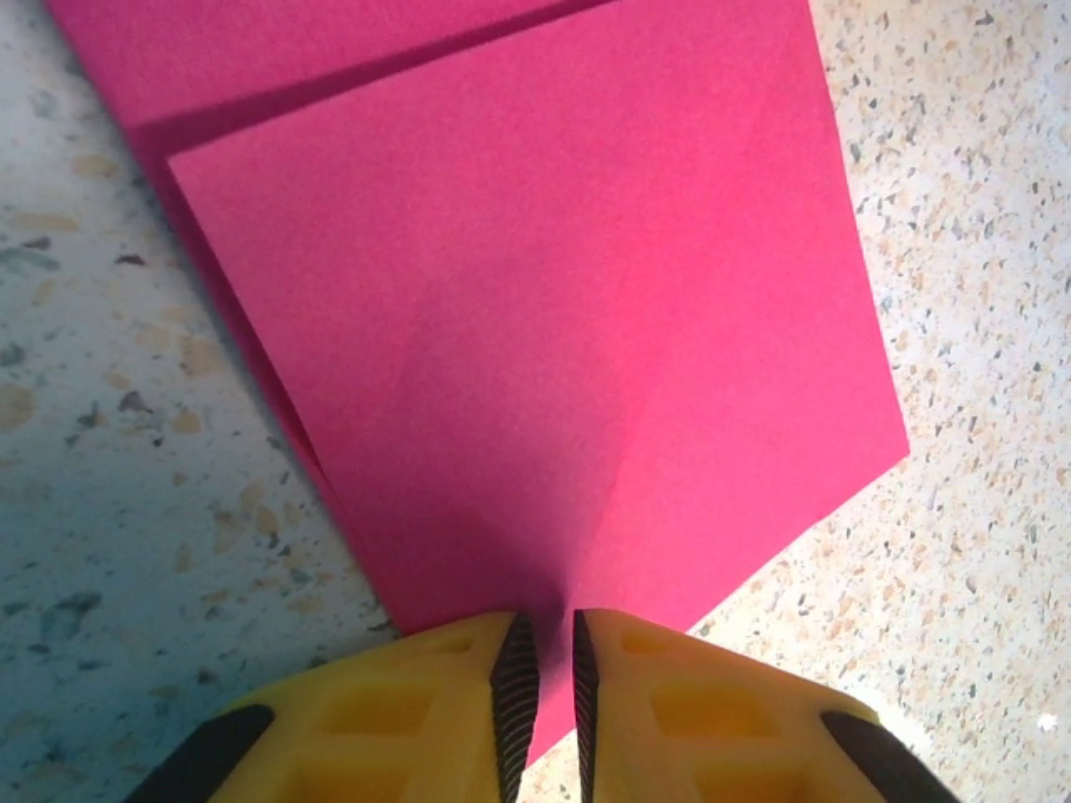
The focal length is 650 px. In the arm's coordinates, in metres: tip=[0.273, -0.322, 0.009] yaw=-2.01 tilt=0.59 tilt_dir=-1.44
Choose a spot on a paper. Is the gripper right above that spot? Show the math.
Paper: pixel (544, 271)
Where the gripper would land: (543, 638)
Error right in the picture ≈ -0.001 m
Error up in the picture ≈ 0.051 m
Picture right, in the arm's axes = (cos(yaw), sin(yaw)) = (cos(-2.01), sin(-2.01)) = (-0.425, -0.905)
Picture up, in the arm's axes = (-sin(yaw), cos(yaw)) = (0.905, -0.425)
Move = error right · picture right + error up · picture up = -0.001 · (-0.425, -0.905) + 0.051 · (0.905, -0.425) = (0.047, -0.021) m
Target = tip + move = (0.273, -0.322) + (0.047, -0.021) = (0.320, -0.343) m
Length of the move = √(0.047² + (-0.021)²) = 0.051 m
Lined up (within 0.02 m)? 0.051 ≥ 0.02, so no
